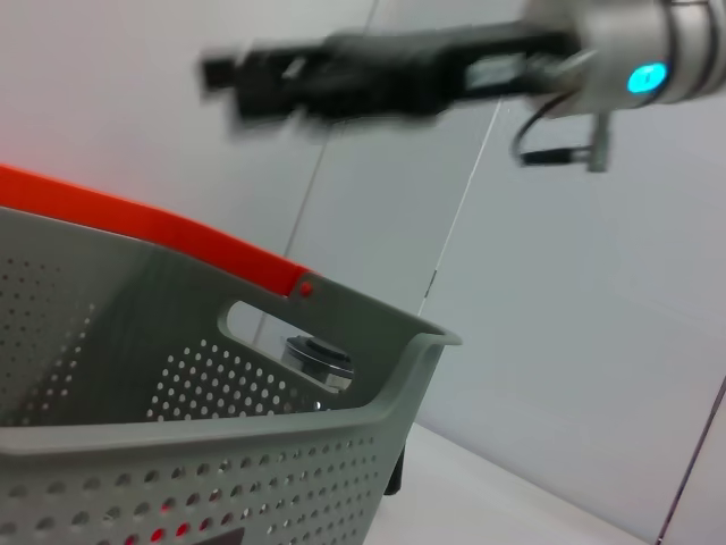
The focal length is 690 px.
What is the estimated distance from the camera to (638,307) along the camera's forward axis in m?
0.88

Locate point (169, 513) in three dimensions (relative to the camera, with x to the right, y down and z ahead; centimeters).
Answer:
(-5.8, 7.3, 21.5)

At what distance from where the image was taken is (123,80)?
46.0 centimetres

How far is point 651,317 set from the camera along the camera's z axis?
0.87 meters

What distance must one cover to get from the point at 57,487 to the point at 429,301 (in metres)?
0.85

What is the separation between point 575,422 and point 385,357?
0.58m

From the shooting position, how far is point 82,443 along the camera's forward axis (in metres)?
0.17

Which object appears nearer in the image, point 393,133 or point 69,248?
point 69,248

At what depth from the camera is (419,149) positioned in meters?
0.82

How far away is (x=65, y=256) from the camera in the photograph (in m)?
0.44

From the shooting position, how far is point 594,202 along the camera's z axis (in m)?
0.91

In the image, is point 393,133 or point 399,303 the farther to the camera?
point 399,303

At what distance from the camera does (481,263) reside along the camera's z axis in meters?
0.98

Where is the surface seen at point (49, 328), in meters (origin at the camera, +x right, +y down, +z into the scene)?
(-0.197, 0.033, 0.447)

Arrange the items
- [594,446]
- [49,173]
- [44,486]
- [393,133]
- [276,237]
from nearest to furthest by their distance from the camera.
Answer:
[44,486] < [49,173] < [276,237] < [393,133] < [594,446]

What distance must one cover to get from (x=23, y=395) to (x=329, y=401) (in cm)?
19.9

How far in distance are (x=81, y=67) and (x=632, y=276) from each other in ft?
2.31

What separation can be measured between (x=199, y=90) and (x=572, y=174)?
1.910 feet

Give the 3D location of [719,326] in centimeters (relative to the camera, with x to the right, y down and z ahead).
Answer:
(43.6, 5.9, 83.7)

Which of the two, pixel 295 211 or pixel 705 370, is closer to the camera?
pixel 295 211

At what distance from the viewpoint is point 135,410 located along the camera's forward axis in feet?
1.58

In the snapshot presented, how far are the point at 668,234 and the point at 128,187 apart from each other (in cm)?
67.0

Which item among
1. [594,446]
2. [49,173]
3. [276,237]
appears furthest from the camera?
[594,446]
